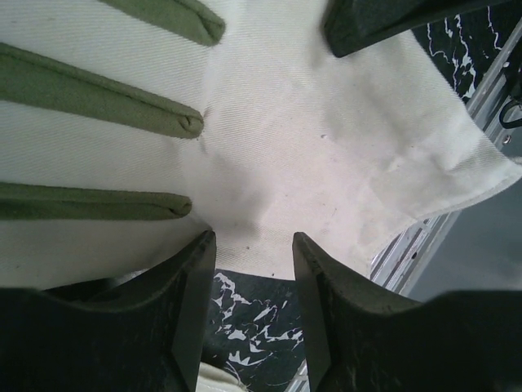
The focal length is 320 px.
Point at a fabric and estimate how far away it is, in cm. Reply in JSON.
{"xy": [35, 81], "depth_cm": 9.5}
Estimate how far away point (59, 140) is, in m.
0.103
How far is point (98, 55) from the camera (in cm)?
10.0
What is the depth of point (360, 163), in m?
0.179
